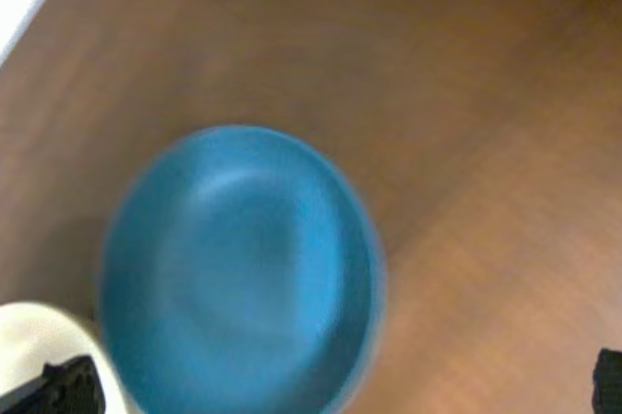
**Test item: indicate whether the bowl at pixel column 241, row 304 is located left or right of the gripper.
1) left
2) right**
1

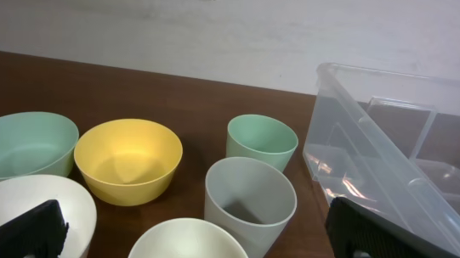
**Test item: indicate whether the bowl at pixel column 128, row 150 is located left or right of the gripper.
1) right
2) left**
2

